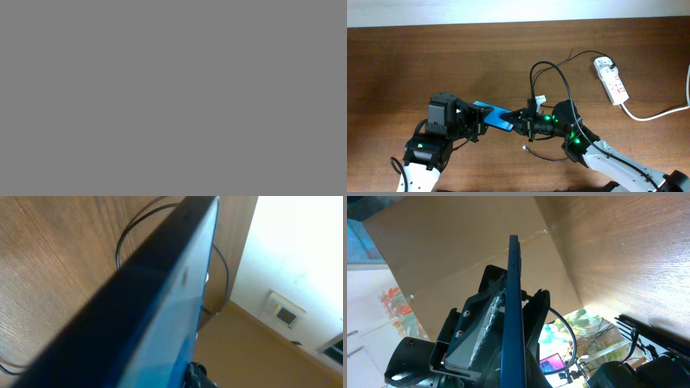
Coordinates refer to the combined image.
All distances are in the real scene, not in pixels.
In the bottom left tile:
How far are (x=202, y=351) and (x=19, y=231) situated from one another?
0.86 meters

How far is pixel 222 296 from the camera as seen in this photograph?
3.188ft

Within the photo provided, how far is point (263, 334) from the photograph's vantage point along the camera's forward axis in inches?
39.34

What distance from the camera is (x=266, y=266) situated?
2.606ft

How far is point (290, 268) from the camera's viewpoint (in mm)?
731

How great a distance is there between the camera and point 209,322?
3.442 feet

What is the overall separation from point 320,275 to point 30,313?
0.68m

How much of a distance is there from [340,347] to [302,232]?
18.11 inches

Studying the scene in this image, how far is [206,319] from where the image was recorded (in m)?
1.01

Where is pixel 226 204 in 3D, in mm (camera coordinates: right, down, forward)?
(115, -185, 527)

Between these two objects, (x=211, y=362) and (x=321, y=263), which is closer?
(x=321, y=263)

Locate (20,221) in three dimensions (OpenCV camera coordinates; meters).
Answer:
(-0.143, -0.067, 0.223)

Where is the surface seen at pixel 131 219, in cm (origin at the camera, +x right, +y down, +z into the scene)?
(-5.6, -10.0, 33.6)

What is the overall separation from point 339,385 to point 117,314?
1050mm

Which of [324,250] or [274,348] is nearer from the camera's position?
[324,250]

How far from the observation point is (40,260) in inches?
10.38

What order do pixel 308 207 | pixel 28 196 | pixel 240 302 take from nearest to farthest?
pixel 28 196
pixel 308 207
pixel 240 302

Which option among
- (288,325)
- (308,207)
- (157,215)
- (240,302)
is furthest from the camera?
(240,302)

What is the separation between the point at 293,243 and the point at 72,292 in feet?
1.88

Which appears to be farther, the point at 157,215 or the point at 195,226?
the point at 157,215

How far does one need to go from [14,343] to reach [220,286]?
0.68 metres

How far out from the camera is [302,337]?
36.18 inches

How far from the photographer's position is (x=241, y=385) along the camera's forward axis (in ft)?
2.96
